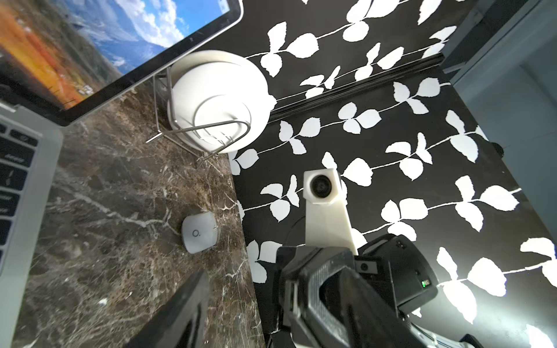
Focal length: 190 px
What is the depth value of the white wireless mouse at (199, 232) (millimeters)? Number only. 340
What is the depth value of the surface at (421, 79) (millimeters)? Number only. 796
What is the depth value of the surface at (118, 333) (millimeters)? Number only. 193
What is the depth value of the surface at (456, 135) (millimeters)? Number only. 714
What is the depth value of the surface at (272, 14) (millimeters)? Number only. 484
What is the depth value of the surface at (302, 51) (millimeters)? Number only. 606
